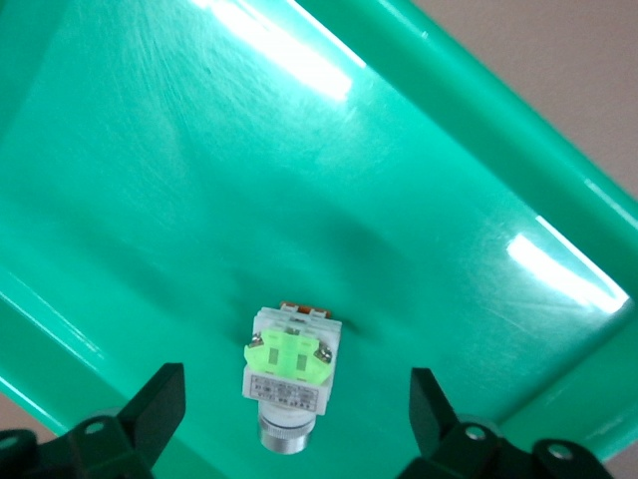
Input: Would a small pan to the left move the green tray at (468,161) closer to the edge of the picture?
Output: yes
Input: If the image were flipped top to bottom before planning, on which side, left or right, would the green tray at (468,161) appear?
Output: right
